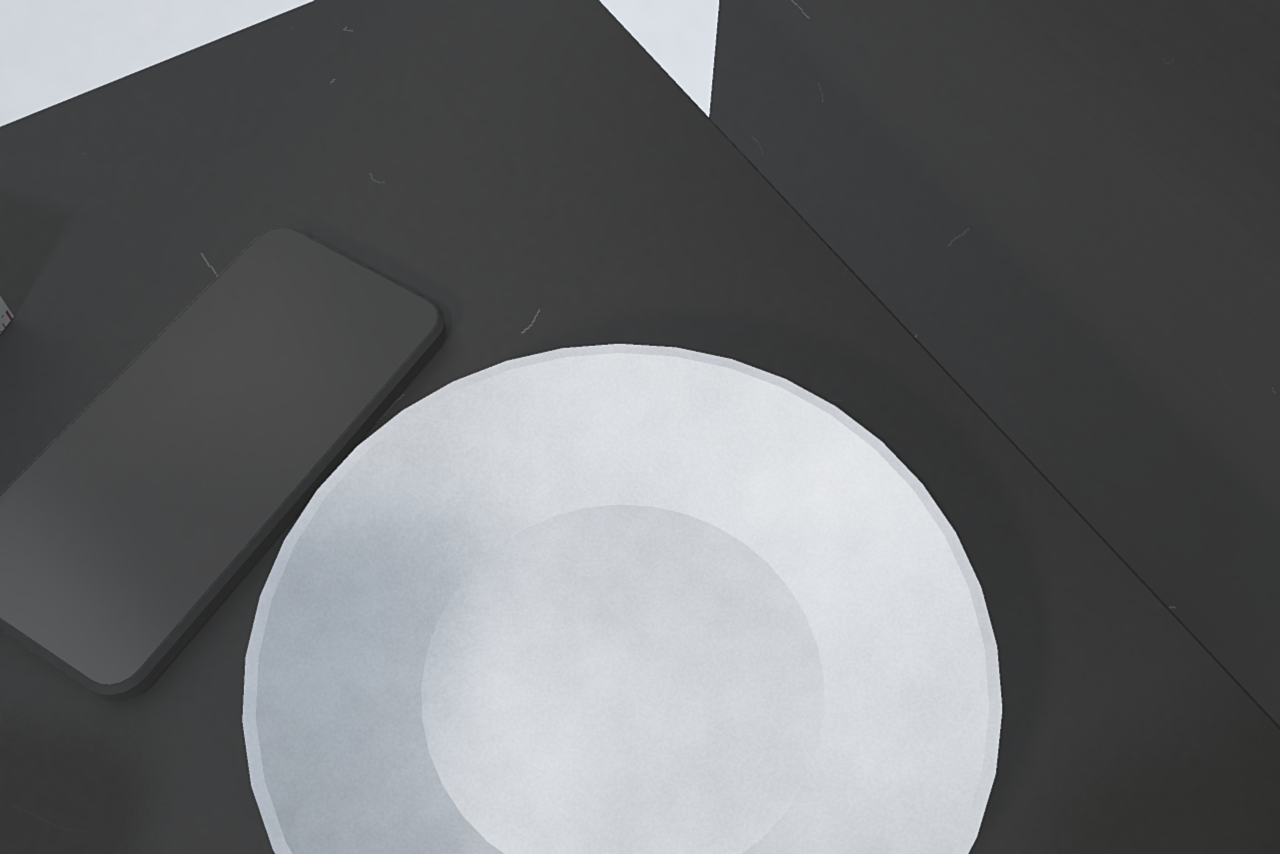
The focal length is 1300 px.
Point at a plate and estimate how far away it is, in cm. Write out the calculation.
Location: (622, 628)
Opposite edges: (260, 599), (983, 599)
Apparent span = 983 − 260 = 723 px
Actual span ≈ 17.5 cm
Depth = focal length × actual span ÷ apparent span = 1300 × 17.5 ÷ 723 = 31.5 cm
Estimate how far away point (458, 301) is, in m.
0.390
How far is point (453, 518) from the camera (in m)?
0.342
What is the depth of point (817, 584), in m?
0.337
